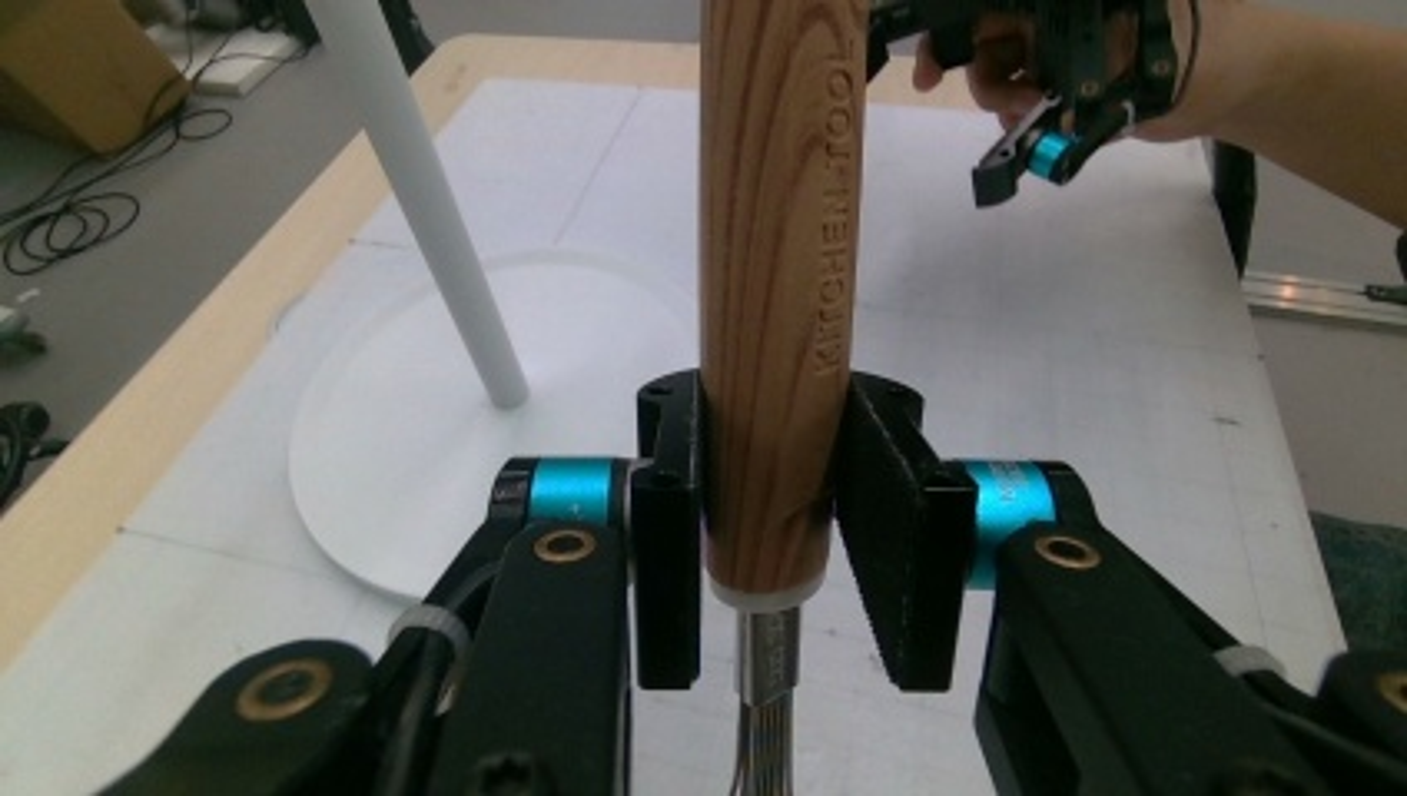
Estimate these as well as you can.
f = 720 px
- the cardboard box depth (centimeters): 158.0
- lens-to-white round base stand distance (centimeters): 33.3
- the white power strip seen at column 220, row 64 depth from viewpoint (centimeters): 183.8
